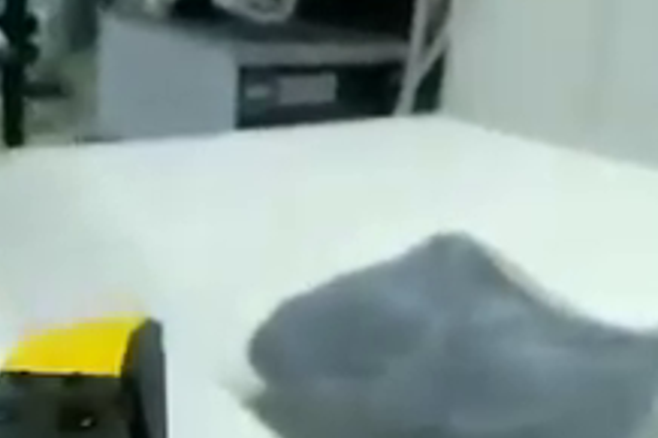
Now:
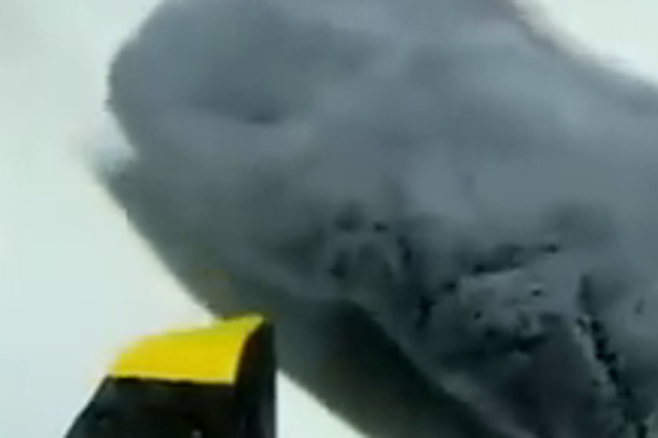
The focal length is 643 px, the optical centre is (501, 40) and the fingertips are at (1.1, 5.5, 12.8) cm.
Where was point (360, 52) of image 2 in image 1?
[413, 331]
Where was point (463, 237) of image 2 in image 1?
out of view
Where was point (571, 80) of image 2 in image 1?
[538, 341]
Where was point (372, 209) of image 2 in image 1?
[428, 429]
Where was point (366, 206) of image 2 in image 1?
[424, 428]
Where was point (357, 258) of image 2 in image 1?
out of view
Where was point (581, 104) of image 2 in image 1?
[547, 357]
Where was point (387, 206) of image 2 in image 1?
[436, 427]
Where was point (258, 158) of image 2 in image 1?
[357, 402]
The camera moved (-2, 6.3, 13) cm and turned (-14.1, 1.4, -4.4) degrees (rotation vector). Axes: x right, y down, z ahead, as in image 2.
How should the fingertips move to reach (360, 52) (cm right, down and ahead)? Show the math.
Match in image 1: (413, 331)
Lens distortion: too large to triangulate
Estimated depth ≈ 20.2 cm
Right of the camera = (x − centre x) × depth / focal length = (360 − 501) × 20.2 / 643 = -4.4 cm
Down from the camera = (y − centre y) × depth / focal length = (52 − 40) × 20.2 / 643 = 0.4 cm
Offset = (right, down, depth) − fingertips = (-4.4, 0.4, 20.2) − (1.1, 5.5, 12.8) = (-5.5, -5.1, 7.4) cm
Between the fingers? no
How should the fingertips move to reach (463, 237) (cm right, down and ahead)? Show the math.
Match in image 1: out of view, so can't triangulate
Estimated depth ≈ 13.9 cm
Right of the camera = (x − centre x) × depth / focal length = (463 − 501) × 13.9 / 643 = -0.8 cm
Down from the camera = (y − centre y) × depth / focal length = (237 − 40) × 13.9 / 643 = 4.3 cm
Offset = (right, down, depth) − fingertips = (-0.8, 4.3, 13.9) − (1.1, 5.5, 12.8) = (-1.9, -1.2, 1.1) cm
Between the fingers? maybe
